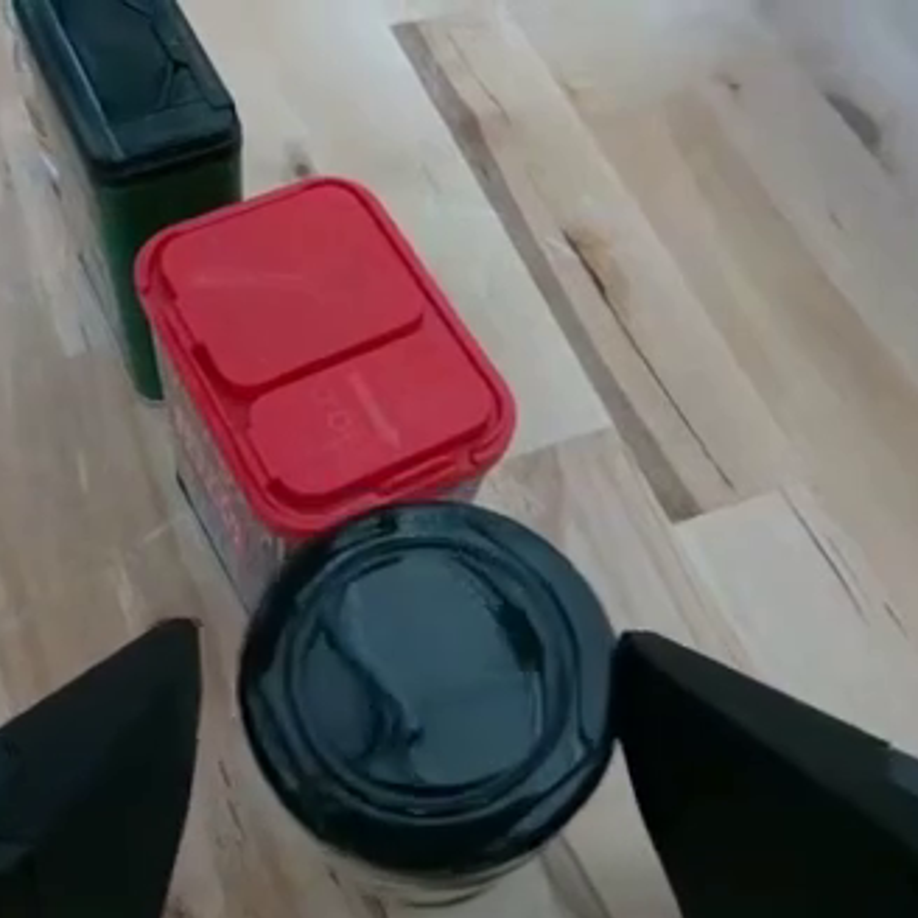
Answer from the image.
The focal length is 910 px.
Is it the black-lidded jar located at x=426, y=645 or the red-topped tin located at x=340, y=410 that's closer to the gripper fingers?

black-lidded jar

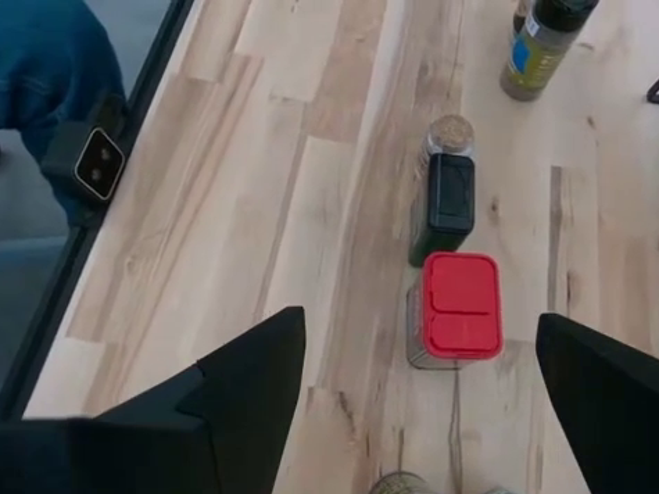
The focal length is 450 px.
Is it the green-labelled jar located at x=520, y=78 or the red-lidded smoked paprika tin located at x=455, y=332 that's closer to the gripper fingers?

red-lidded smoked paprika tin

